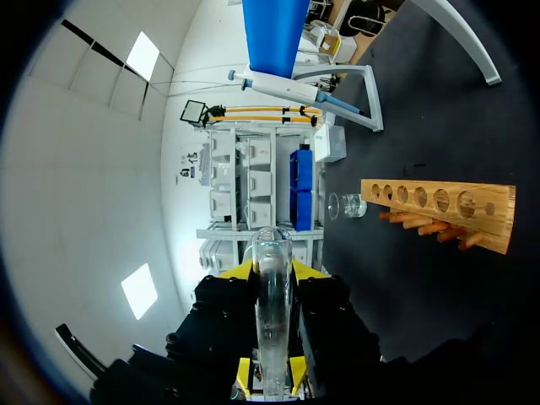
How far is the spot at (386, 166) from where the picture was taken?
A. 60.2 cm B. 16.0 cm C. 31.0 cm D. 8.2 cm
C
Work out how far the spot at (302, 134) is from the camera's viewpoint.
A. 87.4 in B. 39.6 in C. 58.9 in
A
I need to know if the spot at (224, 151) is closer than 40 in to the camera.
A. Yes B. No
B
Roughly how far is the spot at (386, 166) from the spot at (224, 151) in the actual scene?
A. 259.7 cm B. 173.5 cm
B
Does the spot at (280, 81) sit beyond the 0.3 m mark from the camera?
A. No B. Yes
A
